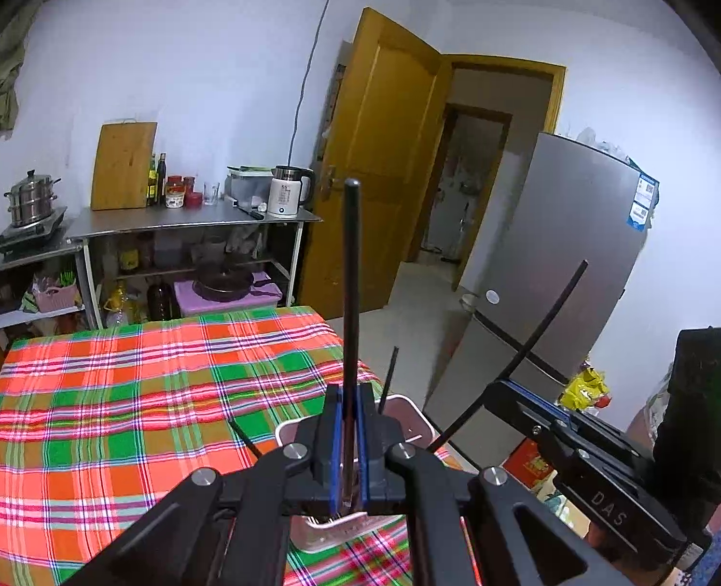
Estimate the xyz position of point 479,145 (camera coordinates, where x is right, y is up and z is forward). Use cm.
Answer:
(138.7, 172.7, 296.1)

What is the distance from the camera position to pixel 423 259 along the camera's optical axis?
3646 mm

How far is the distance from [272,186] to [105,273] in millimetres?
930

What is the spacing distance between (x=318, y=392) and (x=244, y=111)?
1522 millimetres

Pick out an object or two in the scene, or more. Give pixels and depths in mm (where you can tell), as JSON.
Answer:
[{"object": "black chopstick", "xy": [352, 293]}, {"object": "pink utensil holder", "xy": [417, 421], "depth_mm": 286}]

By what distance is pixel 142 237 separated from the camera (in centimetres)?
115.8

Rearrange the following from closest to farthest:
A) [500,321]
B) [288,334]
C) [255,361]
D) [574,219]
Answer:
[255,361] < [288,334] < [574,219] < [500,321]

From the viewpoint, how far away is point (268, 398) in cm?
41.4

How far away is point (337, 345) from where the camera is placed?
580mm

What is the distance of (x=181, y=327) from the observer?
20.04 inches

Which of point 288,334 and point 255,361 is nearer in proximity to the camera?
point 255,361

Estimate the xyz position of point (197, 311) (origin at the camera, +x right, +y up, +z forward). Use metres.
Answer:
(-0.730, -0.073, 1.192)

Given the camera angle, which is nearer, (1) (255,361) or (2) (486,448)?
(1) (255,361)

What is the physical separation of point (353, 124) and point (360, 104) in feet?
0.394

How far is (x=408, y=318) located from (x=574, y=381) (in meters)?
1.420

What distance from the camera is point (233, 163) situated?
1.408 meters

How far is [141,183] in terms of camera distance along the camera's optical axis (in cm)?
107.0

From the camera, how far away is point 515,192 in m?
2.425
